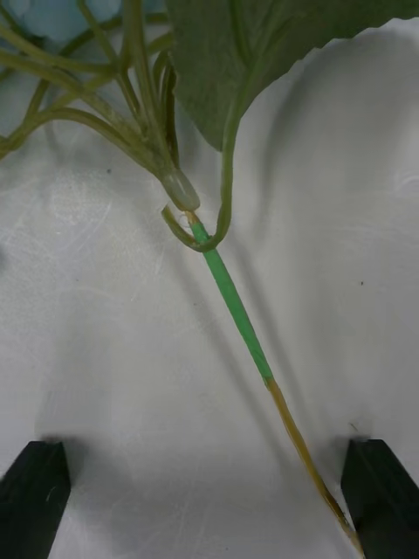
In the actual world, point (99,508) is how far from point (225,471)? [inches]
1.6 inches.
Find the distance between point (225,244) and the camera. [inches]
3.5 inches.
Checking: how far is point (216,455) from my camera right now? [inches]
4.0 inches.
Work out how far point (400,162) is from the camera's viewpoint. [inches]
3.4 inches.
